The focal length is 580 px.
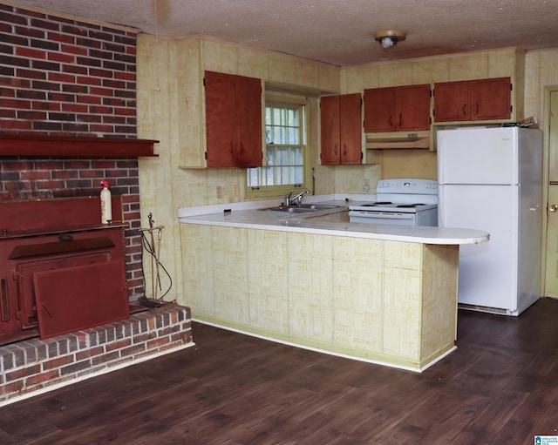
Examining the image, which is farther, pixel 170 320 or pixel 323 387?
pixel 170 320

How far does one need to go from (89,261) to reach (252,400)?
1.51 m

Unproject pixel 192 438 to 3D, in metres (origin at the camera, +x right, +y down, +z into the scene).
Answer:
(-0.43, 1.07, 2.87)

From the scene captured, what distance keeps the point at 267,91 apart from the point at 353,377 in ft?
10.4

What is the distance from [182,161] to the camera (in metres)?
4.88

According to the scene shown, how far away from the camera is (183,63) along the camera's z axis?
4.77 metres

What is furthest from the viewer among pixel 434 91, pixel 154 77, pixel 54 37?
pixel 434 91

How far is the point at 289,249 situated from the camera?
4254 millimetres

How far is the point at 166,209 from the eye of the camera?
4.82 m

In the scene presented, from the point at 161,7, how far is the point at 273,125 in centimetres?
228

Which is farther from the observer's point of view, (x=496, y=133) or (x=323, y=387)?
(x=496, y=133)

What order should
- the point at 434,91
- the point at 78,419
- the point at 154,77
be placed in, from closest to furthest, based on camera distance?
1. the point at 78,419
2. the point at 154,77
3. the point at 434,91

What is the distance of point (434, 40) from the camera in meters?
4.96

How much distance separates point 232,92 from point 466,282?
2.65m

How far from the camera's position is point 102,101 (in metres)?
4.25

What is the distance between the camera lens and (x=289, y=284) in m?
4.29

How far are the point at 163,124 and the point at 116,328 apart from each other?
1784 millimetres

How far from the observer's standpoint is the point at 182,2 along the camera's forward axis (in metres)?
3.71

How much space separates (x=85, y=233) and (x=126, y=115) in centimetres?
101

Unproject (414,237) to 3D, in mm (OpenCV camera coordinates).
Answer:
(837, 91, 3562)

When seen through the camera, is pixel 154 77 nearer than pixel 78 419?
No

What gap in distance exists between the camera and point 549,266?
18.3 ft

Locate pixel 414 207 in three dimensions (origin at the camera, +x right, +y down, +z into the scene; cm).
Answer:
(130, -14, 555)
